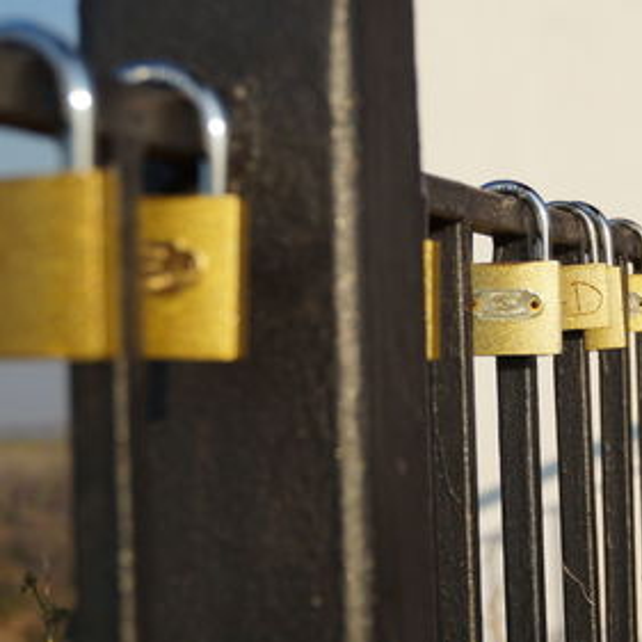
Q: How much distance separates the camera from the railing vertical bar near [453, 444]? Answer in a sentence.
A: The distance from the camera to the railing vertical bar near [453, 444] is 79.1 centimeters.
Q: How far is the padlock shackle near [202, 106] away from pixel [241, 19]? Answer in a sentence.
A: The distance from the padlock shackle near [202, 106] to pixel [241, 19] is 2.6 centimeters.
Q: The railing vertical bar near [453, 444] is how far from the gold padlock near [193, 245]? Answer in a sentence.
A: Measured in 3D, the distance from the gold padlock near [193, 245] to the railing vertical bar near [453, 444] is 22.4 centimeters.
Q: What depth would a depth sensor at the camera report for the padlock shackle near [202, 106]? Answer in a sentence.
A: Relative to the camera, the padlock shackle near [202, 106] sits at a depth of 60.5 centimeters.
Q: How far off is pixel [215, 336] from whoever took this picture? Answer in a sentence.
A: The camera is separated from pixel [215, 336] by 58.2 centimeters.
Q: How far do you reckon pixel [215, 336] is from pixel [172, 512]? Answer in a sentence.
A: Going straight from pixel [215, 336] to pixel [172, 512] covers 6.0 centimeters.
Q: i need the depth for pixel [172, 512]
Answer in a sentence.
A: Pixel [172, 512] appears at a camera distance of 61.7 centimeters.
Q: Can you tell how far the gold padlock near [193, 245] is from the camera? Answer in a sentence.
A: The gold padlock near [193, 245] appears at a camera distance of 58.1 centimeters.
